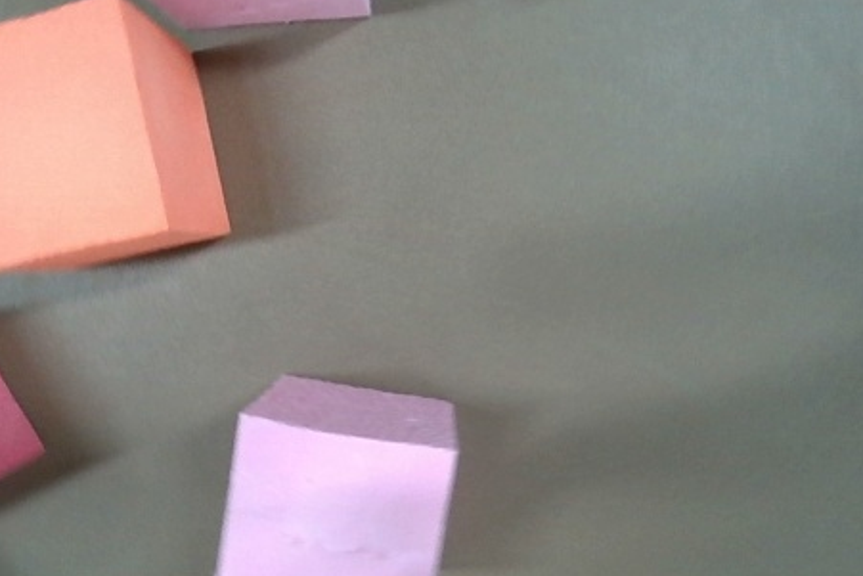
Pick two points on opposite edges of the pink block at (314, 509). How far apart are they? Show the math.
Physical span: about 6.0 cm
Edges: (228, 496), (442, 530)
Apparent span = sqrt((442 - 228)^2 + (530 - 496)^2) = 217 px
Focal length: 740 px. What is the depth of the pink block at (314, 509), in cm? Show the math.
Distance = focal length * physical span / apparent span = 740 * 6.0 / 217 = 20.5 cm
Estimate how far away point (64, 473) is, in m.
0.272
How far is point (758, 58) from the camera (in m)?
0.236
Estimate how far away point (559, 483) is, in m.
0.261
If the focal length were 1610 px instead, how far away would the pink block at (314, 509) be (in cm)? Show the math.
Distance = focal length * physical span / apparent span = 1610 * 6.0 / 217 = 44.5 cm
